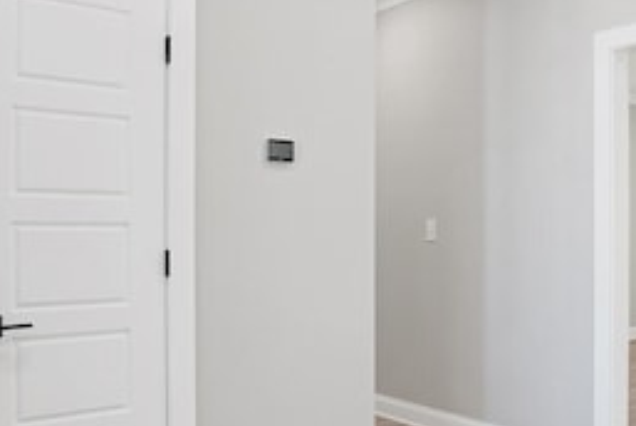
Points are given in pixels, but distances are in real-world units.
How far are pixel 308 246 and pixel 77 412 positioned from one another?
107 cm

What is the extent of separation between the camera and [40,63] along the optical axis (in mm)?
2783

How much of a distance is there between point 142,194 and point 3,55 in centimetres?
64

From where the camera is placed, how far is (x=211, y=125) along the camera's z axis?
10.1 ft

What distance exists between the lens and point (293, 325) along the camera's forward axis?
3262mm

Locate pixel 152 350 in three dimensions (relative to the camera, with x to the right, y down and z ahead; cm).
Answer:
(-59, 51, 295)

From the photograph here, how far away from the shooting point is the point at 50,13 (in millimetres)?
2801

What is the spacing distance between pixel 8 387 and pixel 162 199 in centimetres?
80

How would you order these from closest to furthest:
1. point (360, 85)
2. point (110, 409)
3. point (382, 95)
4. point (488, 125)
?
point (110, 409) → point (360, 85) → point (488, 125) → point (382, 95)

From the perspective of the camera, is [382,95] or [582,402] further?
[382,95]

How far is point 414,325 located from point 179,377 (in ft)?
7.26

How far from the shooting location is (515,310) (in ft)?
13.7

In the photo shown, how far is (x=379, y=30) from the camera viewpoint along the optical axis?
5272 mm

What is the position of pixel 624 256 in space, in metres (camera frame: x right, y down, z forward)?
(1.58, 0.22, 3.69)

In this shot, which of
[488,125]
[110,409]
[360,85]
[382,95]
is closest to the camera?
[110,409]

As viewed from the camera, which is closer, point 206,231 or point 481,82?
point 206,231

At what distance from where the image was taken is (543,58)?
4034mm

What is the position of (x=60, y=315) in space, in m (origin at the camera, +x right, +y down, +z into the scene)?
(-0.85, 0.35, 2.81)

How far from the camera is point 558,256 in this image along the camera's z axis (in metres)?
3.93

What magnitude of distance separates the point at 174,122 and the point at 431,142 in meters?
2.18

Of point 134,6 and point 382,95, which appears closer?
point 134,6

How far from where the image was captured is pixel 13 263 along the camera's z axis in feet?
8.97

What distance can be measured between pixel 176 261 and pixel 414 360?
7.72ft
